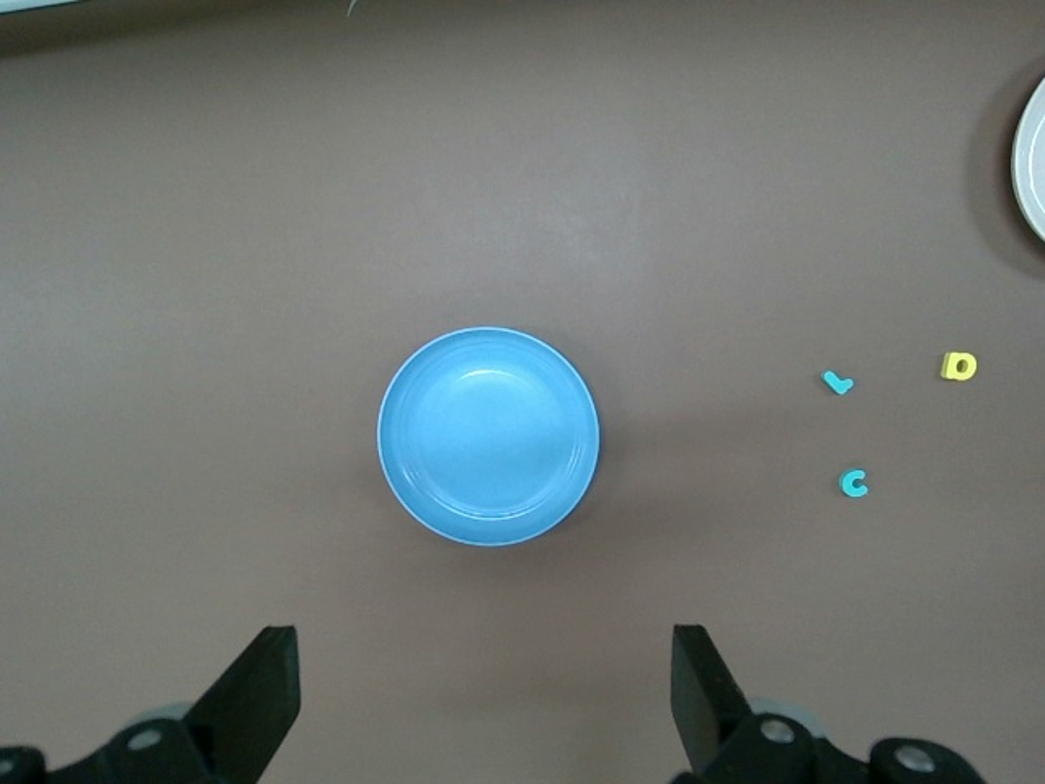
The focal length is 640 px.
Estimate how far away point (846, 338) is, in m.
0.562
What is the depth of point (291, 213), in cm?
57.0
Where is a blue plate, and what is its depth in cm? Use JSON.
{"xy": [487, 423], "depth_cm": 57.9}
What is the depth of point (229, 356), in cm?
58.8
